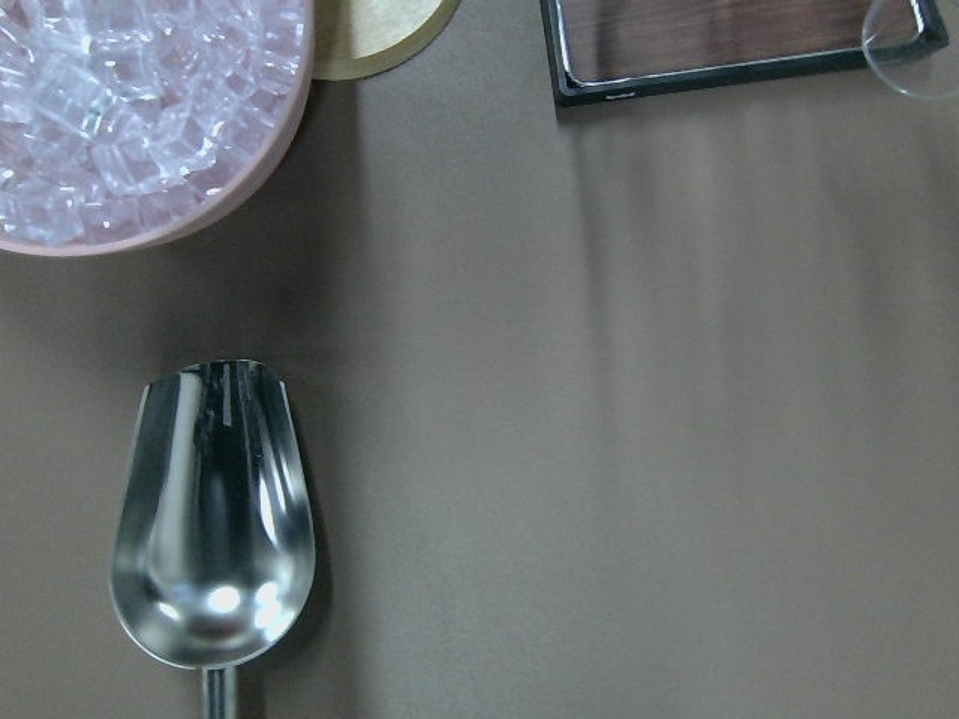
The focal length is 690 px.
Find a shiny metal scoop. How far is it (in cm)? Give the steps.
Location: (215, 553)
Opposite edges: (194, 667), (250, 362)
Size in pixels = sqrt((250 - 194)^2 + (667 - 362)^2) = 310 px
Physical size ≈ 14.8 cm
Depth = focal length * physical size / size in pixels = 690 * 14.8 / 310 = 32.9 cm
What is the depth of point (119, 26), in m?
0.312
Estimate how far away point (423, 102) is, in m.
0.375
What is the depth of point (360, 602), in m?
0.371
